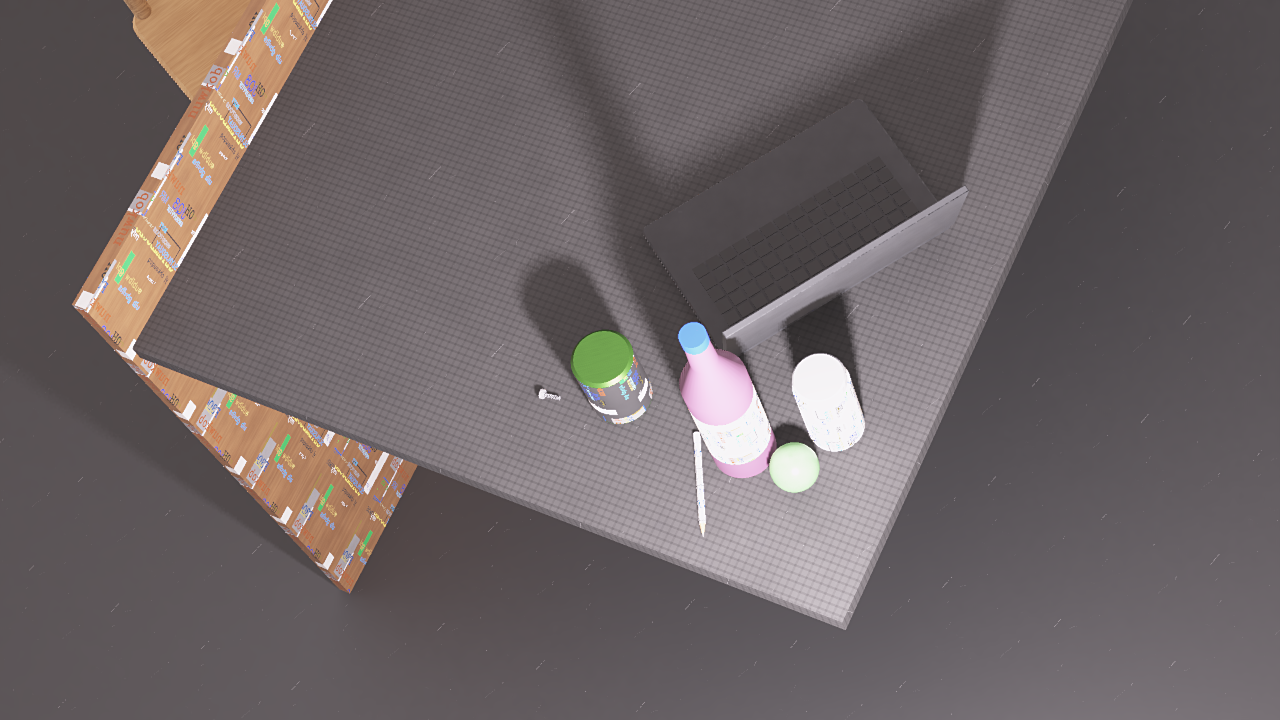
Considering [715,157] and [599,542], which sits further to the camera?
[599,542]

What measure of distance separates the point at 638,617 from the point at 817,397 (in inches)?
43.56

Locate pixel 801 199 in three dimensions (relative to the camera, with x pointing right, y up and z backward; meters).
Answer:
(0.194, 0.192, -3.010)

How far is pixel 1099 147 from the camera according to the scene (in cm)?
395.4

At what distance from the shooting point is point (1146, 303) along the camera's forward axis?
3.823m

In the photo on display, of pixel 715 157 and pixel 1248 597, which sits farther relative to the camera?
pixel 1248 597

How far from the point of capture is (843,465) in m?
2.864

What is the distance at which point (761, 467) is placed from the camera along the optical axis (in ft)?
9.429

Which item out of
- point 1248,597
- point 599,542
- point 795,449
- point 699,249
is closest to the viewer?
point 795,449

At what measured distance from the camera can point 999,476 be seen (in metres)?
3.755

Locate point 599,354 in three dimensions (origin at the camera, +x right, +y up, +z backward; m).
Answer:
(-0.046, 0.006, -2.868)

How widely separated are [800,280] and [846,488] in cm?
26.8

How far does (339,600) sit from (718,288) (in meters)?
1.175

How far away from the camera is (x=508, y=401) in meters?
2.994

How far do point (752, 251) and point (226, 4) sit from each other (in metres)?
1.240

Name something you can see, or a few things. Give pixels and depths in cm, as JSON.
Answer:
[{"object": "jar", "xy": [827, 402], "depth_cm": 275.5}, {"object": "bottle", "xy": [724, 406], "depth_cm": 271.6}]

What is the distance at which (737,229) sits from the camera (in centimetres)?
301.2

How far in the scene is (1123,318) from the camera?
150.42 inches
